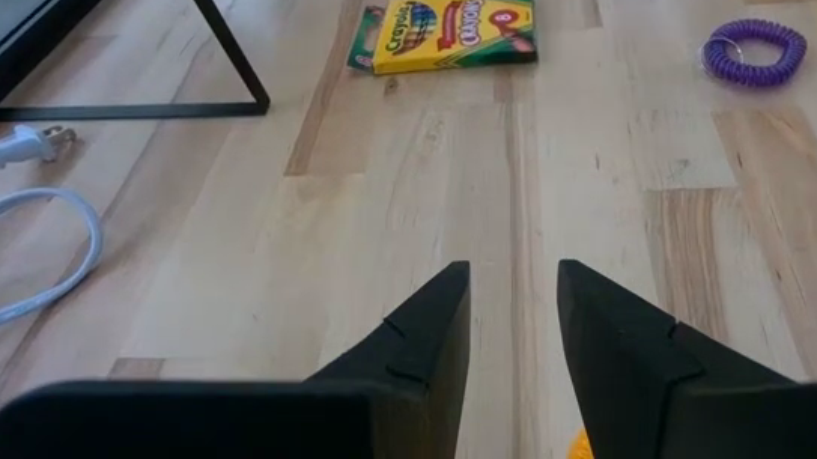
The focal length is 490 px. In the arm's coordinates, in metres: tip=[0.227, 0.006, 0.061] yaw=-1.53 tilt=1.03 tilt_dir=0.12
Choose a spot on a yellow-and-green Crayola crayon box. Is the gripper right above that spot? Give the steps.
Yellow-and-green Crayola crayon box: pixel (444, 30)
Going straight down, the gripper lands at: (531, 387)
Gap right in the image ~ -0.038 m
Gap up in the image ~ 0.211 m
Image right, in the arm's axes = (cos(yaw), sin(yaw)) = (cos(-1.53), sin(-1.53)) = (0.041, -0.999)
Image up, in the arm's axes = (-sin(yaw), cos(yaw)) = (0.999, 0.041)
Move = gap right * image right + gap up * image up = -0.038 * (0.041, -0.999) + 0.211 * (0.999, 0.041) = (0.209, 0.047) m
Target = tip + move = (0.227, 0.006) + (0.209, 0.047) = (0.436, 0.053) m
Length of the move = sqrt(0.209**2 + 0.047**2) = 0.214 m
Lined up (within 0.02 m)? 0.214 >= 0.02, so no
